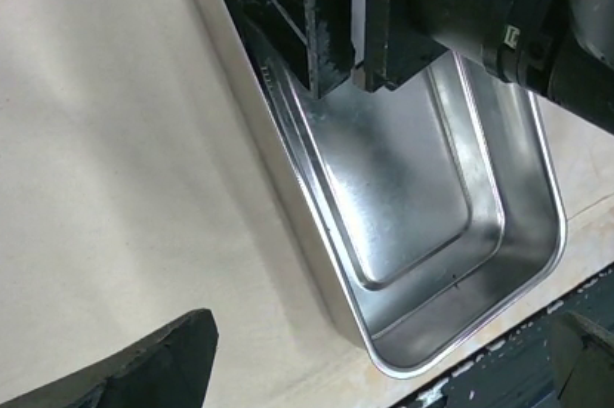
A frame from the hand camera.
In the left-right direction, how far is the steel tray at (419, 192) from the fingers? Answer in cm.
I'd say 2.2 centimeters right.

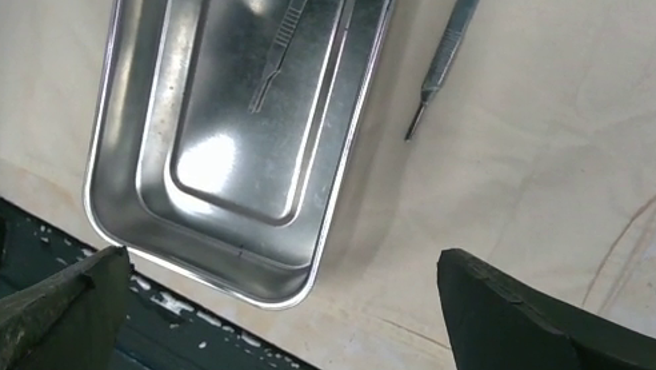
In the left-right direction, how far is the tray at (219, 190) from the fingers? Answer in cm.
I'd say 4.8 centimeters left.

